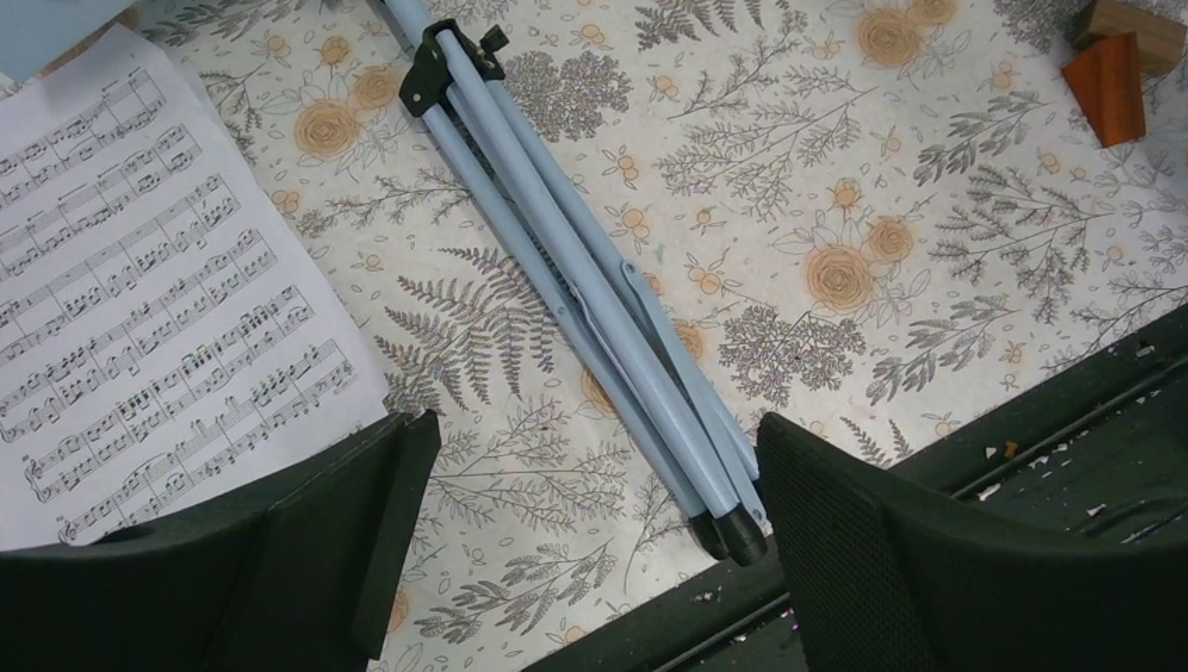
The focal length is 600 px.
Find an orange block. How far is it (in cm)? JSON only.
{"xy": [1103, 77], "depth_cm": 37.0}
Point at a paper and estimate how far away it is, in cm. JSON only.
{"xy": [191, 371], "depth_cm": 33.8}
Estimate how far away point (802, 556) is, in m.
0.116
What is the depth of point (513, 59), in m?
0.383
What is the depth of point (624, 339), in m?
0.299
